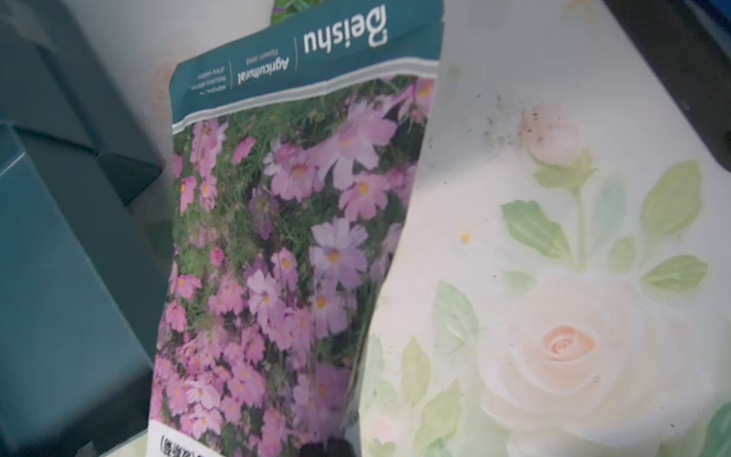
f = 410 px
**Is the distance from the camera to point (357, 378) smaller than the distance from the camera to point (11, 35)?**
yep

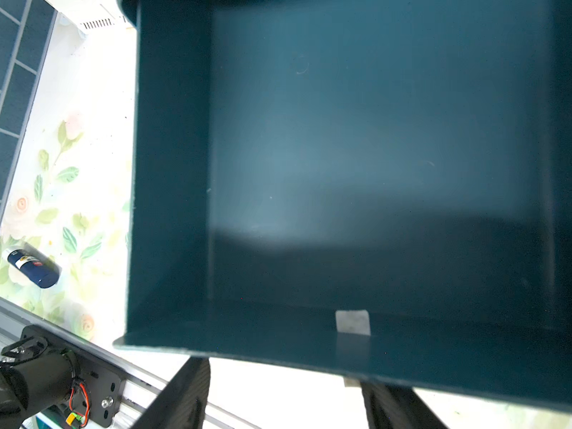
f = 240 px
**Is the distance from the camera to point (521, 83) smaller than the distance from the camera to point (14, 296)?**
yep

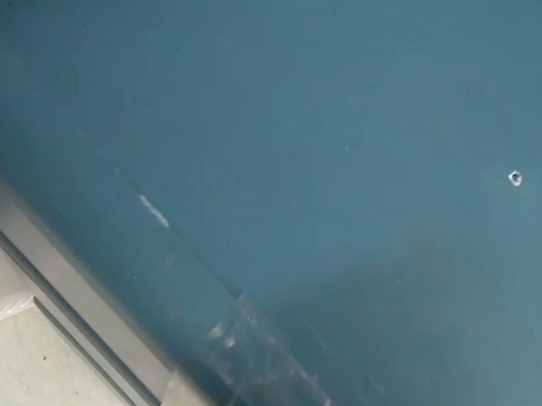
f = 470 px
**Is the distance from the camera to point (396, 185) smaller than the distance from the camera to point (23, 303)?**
yep

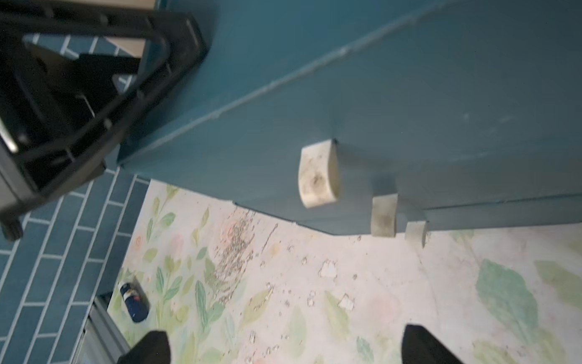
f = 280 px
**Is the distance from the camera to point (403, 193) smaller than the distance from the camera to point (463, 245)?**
yep

